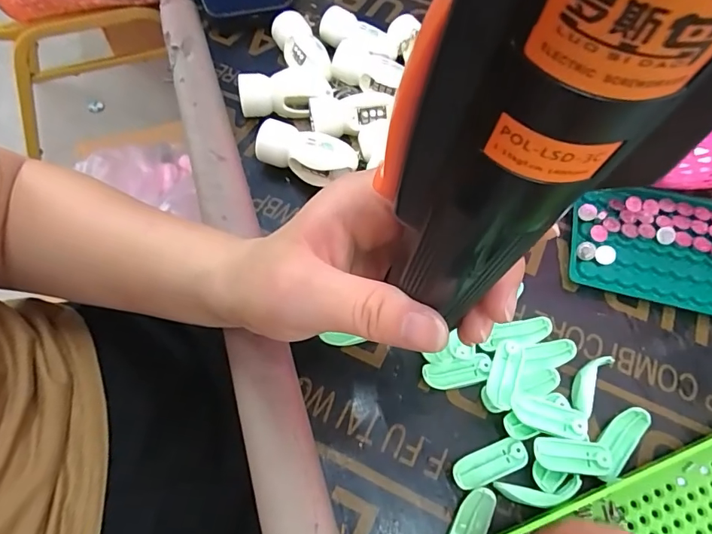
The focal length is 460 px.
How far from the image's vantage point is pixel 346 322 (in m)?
0.154

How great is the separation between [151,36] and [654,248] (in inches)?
57.33

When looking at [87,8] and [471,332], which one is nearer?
[471,332]

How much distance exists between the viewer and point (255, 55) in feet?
1.291

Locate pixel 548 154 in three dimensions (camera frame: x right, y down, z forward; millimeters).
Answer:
(30, -18, 71)

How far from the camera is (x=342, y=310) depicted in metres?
0.153

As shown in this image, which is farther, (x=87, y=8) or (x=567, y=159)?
(x=87, y=8)

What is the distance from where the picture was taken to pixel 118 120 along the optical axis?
1371 millimetres

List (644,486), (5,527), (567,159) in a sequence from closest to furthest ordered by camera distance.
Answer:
(567,159), (644,486), (5,527)

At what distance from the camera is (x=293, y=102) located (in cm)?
33.9

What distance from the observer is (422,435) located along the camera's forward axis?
0.785 ft

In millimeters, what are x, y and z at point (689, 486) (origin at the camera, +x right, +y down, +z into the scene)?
(161, 106, 214)

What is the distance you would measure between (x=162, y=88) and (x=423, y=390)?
136.0 centimetres

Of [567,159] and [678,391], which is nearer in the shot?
[567,159]

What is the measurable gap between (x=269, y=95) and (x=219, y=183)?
7.8 centimetres

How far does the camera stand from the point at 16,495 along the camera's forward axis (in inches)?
9.77

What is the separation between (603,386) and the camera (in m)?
0.249

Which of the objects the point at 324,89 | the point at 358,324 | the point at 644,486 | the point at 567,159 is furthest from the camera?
the point at 324,89

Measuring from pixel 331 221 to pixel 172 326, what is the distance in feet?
0.989

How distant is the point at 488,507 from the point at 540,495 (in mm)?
25

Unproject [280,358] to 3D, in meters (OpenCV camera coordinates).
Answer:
(-0.040, 0.050, 0.250)

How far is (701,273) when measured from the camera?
0.928 ft

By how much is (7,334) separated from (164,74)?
4.025 ft
